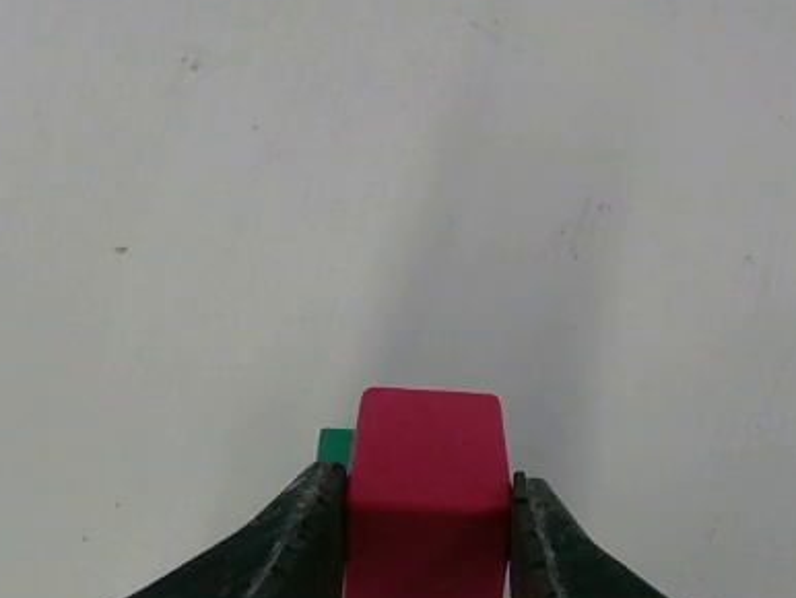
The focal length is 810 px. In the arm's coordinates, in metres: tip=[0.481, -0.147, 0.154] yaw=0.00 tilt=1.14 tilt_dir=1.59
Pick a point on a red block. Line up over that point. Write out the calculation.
Red block: pixel (432, 483)
Where the gripper would land: (428, 494)
Error right in the image ≈ 0.001 m
Error up in the image ≈ 0.002 m
Image right, in the arm's axes = (cos(yaw), sin(yaw)) = (cos(0.00), sin(0.00)) = (1.000, 0.000)
Image up, in the arm's axes = (-sin(yaw), cos(yaw)) = (0.000, 1.000)
Move = error right · image right + error up · image up = 0.001 · (1.000, 0.000) + 0.002 · (0.000, 1.000) = (0.001, 0.002) m
Goal = tip + move = (0.481, -0.147) + (0.001, 0.002) = (0.482, -0.145) m
Distance to move = √(0.001² + 0.002²) = 0.002 m
Lined up already (within 0.02 m)? 0.002 < 0.02, so yes
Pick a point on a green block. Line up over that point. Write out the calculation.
Green block: pixel (335, 442)
Where the gripper would land: (428, 494)
Error right in the image ≈ -0.029 m
Error up in the image ≈ 0.022 m
Image right, in the arm's axes = (cos(yaw), sin(yaw)) = (cos(0.00), sin(0.00)) = (1.000, 0.000)
Image up, in the arm's axes = (-sin(yaw), cos(yaw)) = (0.000, 1.000)
Move = error right · image right + error up · image up = -0.029 · (1.000, 0.000) + 0.022 · (0.000, 1.000) = (-0.029, 0.022) m
Goal = tip + move = (0.481, -0.147) + (-0.029, 0.022) = (0.452, -0.125) m
Distance to move = √((-0.029)² + 0.022²) = 0.036 m
Lined up already (within 0.02 m)? 0.036 ≥ 0.02, so no
